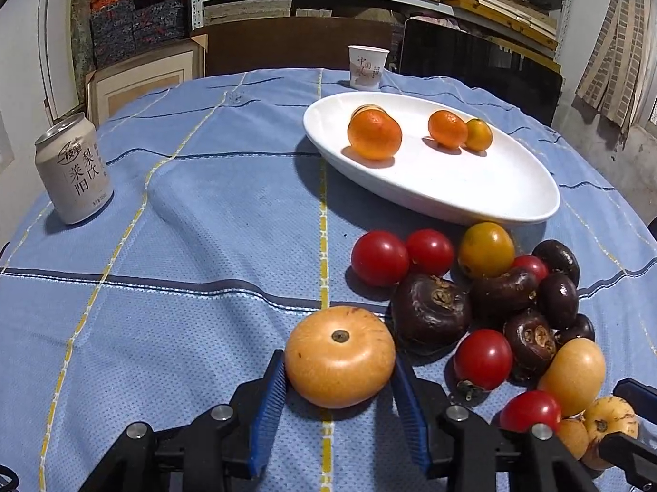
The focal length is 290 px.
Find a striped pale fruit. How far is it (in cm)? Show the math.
Location: (338, 351)
Edge pixels: (286, 374), (392, 339)
Span in pixels = √((392 − 286)² + (374 − 339)²) = 112 px
True span ≈ 4.3 cm
Depth = focal length × true span ÷ span in pixels = 290 × 4.3 ÷ 112 = 11.1 cm
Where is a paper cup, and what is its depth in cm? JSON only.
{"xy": [367, 61], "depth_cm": 39.3}
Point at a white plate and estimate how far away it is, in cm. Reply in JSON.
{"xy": [505, 184], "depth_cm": 25.5}
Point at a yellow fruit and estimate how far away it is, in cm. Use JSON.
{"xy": [486, 248], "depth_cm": 15.5}
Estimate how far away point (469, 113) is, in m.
0.43
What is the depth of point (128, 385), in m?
0.11
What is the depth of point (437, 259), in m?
0.16
